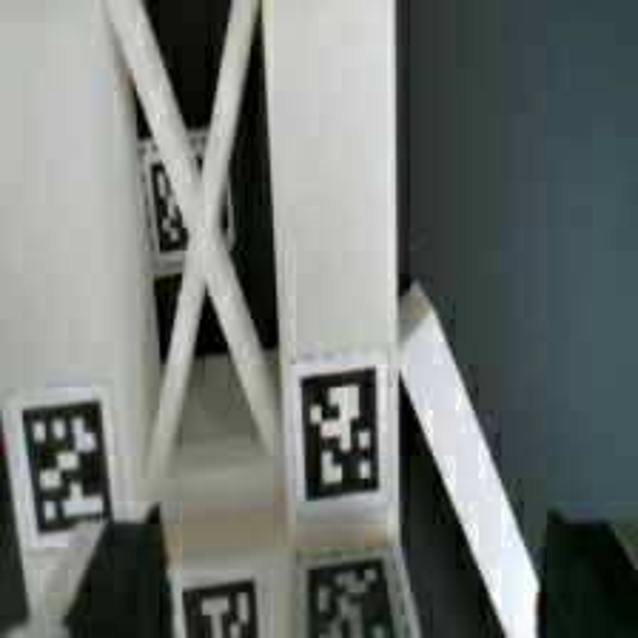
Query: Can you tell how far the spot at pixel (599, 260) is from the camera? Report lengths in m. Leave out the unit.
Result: 0.221
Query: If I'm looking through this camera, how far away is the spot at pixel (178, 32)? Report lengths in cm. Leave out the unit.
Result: 19.5
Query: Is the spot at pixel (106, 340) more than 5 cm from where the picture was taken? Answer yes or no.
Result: yes
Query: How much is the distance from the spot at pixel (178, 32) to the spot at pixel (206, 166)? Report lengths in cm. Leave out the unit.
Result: 9.7
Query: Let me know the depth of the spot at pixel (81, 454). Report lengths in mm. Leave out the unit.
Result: 116
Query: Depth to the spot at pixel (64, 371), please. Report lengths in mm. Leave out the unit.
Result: 112
